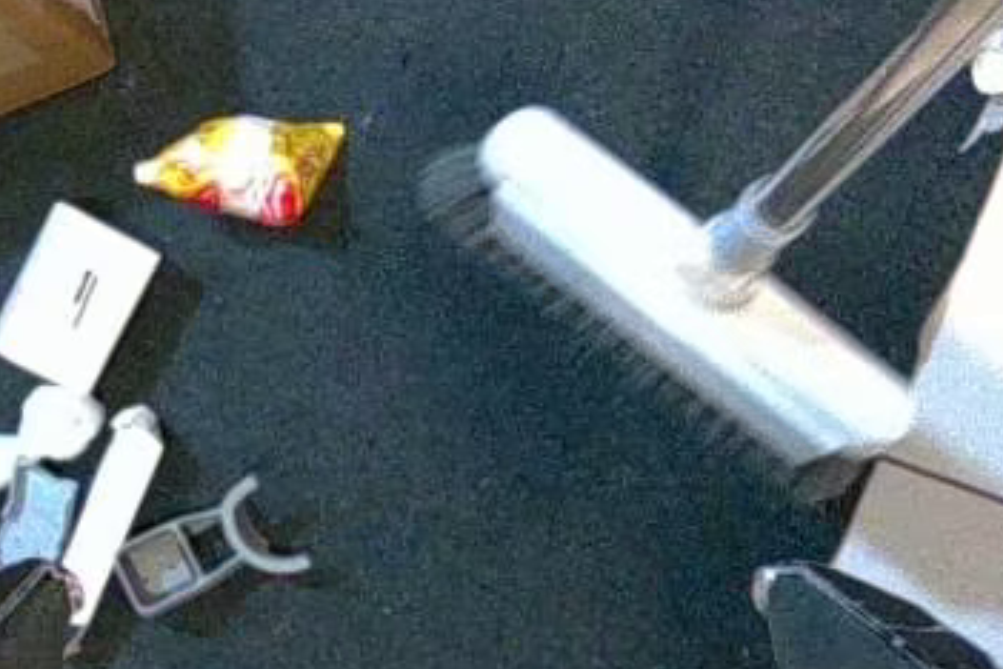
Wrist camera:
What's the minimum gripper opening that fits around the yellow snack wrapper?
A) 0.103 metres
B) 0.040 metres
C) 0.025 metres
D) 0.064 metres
D
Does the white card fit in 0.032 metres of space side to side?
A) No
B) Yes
A
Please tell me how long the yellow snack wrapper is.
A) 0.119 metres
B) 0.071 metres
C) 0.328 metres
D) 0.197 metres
A
